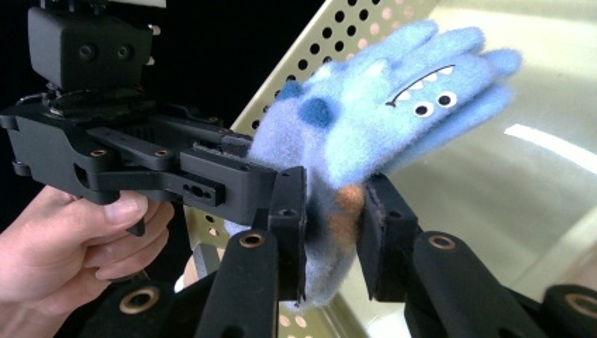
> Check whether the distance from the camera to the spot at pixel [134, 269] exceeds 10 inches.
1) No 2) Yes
1
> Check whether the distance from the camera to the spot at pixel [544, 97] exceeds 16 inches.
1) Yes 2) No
2
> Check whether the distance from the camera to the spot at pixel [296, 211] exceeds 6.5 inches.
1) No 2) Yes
1
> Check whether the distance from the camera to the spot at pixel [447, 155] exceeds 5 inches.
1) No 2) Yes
2
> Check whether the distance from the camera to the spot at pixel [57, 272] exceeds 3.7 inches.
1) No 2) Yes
2
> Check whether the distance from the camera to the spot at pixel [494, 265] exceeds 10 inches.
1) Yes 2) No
2
